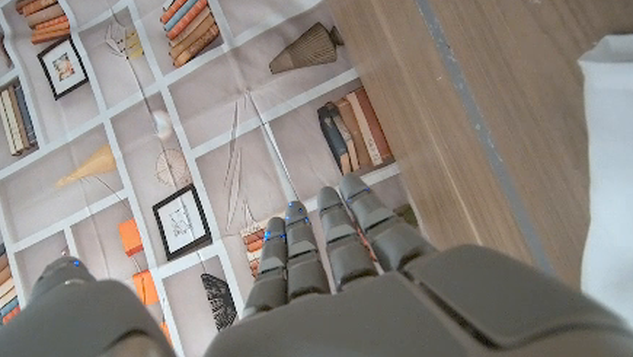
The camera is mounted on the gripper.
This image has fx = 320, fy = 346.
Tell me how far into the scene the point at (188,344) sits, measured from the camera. 54.2 cm.
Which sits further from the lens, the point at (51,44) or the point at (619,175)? The point at (51,44).
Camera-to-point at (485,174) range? 34.6 cm.
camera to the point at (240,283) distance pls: 55.7 cm.
